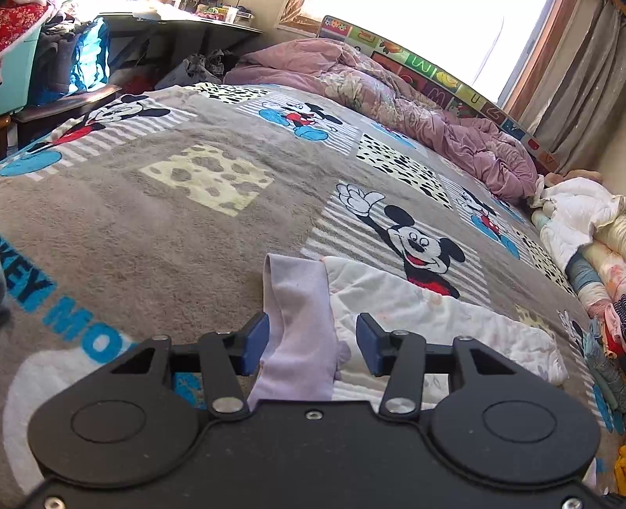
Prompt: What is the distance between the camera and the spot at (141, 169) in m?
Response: 0.303

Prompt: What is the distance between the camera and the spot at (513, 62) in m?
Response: 1.215

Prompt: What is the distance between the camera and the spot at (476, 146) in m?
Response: 1.271

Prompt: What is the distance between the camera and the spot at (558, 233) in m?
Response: 0.892

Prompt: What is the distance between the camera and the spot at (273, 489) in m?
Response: 0.036

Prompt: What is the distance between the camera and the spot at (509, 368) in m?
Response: 0.065

